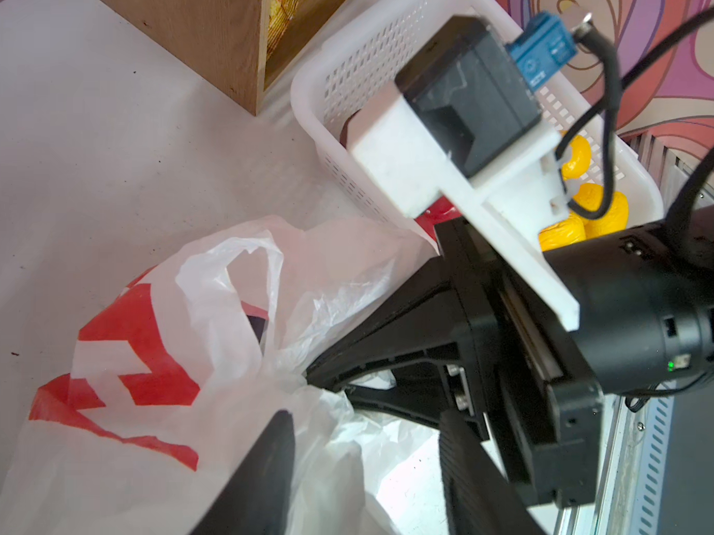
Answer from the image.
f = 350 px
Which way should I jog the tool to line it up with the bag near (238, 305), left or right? left
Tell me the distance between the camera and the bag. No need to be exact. 15cm
